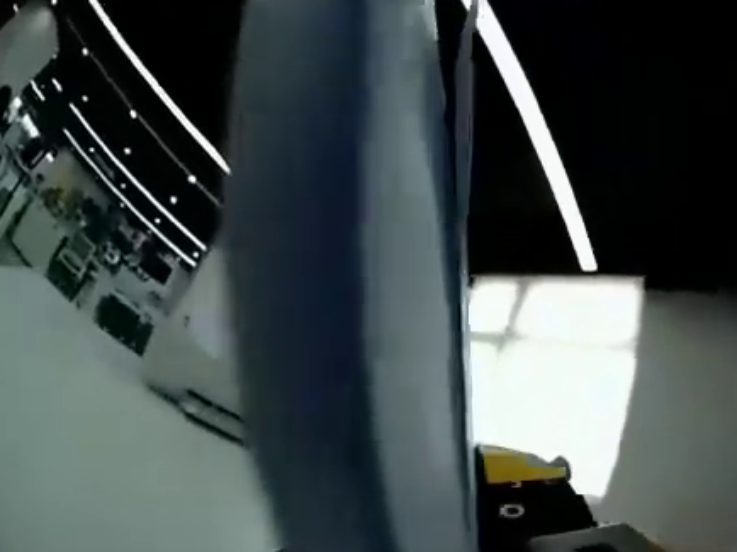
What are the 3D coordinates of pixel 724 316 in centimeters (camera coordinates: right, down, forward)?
(263.7, 32.3, 169.5)

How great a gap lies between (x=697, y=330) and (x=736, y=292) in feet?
1.75

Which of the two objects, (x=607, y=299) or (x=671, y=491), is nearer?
(x=671, y=491)

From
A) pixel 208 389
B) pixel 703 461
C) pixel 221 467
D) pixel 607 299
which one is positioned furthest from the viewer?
pixel 607 299

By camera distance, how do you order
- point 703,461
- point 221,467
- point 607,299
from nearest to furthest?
point 221,467, point 703,461, point 607,299

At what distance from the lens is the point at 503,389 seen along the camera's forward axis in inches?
104.02

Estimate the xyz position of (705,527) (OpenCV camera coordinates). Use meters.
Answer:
(1.883, 1.600, 1.007)

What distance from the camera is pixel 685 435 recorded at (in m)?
1.48

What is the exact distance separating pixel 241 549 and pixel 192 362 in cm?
53.2

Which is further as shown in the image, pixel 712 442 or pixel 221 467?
pixel 712 442

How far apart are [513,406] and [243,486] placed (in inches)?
100.36

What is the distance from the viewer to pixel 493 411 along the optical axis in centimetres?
257.4

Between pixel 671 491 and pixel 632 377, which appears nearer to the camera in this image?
pixel 671 491

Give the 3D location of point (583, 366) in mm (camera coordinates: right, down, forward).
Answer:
(1597, 702, 2306)

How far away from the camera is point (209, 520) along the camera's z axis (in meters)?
0.26

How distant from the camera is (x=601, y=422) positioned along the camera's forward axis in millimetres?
1950

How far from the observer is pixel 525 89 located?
1.49 m

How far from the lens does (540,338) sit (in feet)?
8.88

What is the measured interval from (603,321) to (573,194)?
1.21 metres

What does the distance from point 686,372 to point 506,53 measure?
2.41 meters

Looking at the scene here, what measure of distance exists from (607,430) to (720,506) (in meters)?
1.06

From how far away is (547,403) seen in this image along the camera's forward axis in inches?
91.42

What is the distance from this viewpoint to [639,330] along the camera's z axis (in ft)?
7.07
